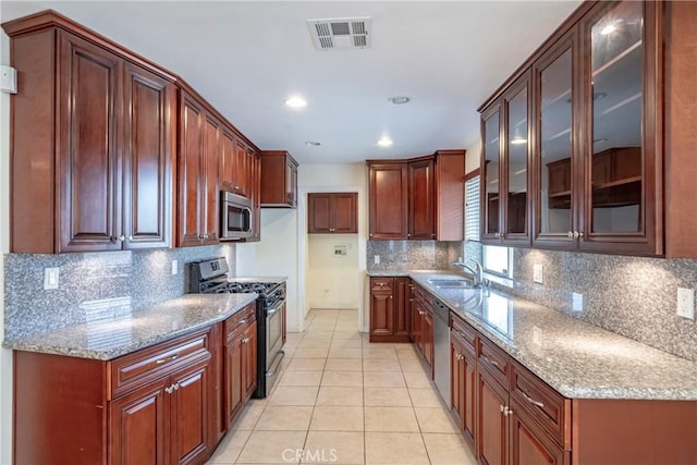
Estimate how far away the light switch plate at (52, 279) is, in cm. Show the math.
Endpoints: (51, 267), (51, 289)
Physical size ~ 11.8 cm
Apparent size = 289 - 267 = 22 px
Focal length ~ 350 px
Depth = focal length * physical size / apparent size = 350 * 11.8 / 22 = 187.7 cm
